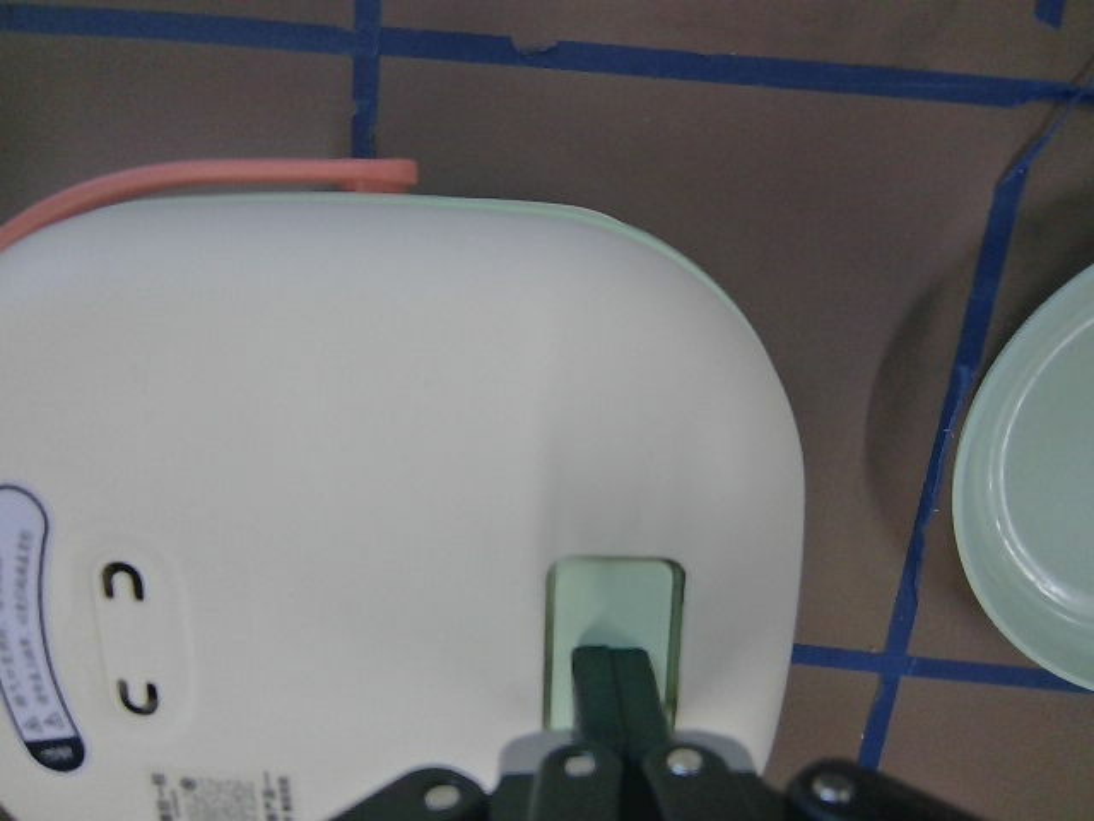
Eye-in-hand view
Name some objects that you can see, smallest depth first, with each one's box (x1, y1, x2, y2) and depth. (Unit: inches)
1. pink plastic handle: [0, 159, 417, 251], 6.7 in
2. light green plate: [954, 267, 1094, 689], 12.3 in

